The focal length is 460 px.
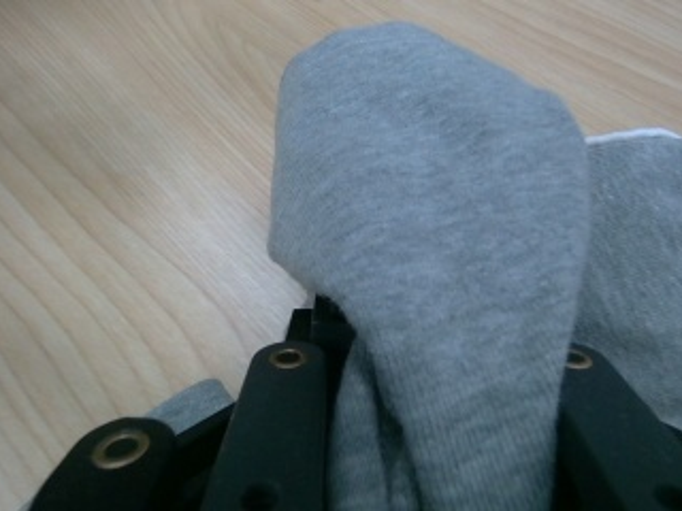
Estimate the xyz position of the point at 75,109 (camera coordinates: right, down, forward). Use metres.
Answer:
(-0.117, -0.064, 0.208)

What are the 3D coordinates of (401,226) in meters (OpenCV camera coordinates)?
(0.011, -0.005, 0.079)

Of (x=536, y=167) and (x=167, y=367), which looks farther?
(x=167, y=367)

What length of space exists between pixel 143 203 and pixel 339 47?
0.120 m

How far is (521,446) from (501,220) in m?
0.037

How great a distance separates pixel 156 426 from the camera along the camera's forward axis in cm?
6.5

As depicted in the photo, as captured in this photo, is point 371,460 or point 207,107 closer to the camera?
point 371,460

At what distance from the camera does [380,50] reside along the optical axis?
0.308 feet

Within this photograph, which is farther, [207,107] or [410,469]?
[207,107]

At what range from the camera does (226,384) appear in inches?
5.95

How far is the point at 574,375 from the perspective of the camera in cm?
7.2

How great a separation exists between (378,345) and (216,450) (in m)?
0.029

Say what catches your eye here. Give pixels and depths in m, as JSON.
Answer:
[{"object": "grey sock", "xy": [444, 213], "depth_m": 0.080}]

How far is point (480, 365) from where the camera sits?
70mm

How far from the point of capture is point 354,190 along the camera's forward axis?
0.083 meters

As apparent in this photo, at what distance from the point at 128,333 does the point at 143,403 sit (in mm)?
25

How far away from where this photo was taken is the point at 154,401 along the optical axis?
14.9cm

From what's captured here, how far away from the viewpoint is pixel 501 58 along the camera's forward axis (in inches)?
8.90
